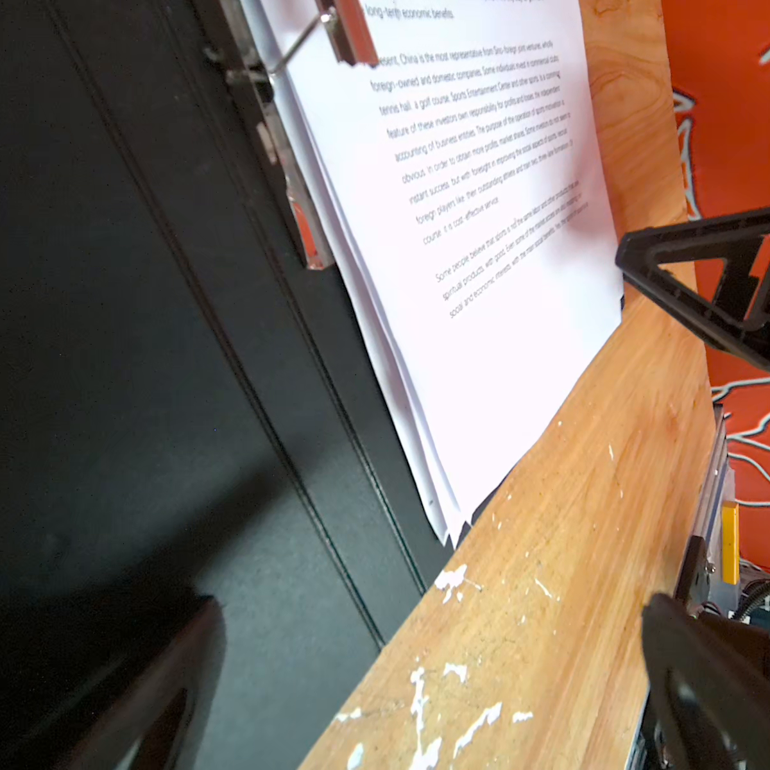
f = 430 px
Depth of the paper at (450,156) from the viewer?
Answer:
About 158 millimetres.
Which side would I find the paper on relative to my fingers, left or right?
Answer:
Right, I think.
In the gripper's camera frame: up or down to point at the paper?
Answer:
Shift up, then it points at the paper.
